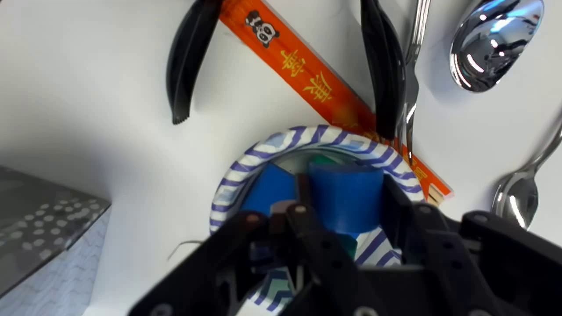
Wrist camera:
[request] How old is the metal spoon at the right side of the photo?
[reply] The photo cannot show its age.
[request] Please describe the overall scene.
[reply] A black gripper reaches over a round container with a patterned rim, which holds blue items, on a white surface. Around it lie shiny metal utensils, black curved handles and a long orange-red wrapper. A grey box is partly visible at the left edge.
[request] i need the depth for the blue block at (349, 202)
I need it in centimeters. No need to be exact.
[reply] Maybe 15 cm.
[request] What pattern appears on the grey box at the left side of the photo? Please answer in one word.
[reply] Dots
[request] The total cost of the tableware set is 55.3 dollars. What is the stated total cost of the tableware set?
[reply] 55.3 dollars
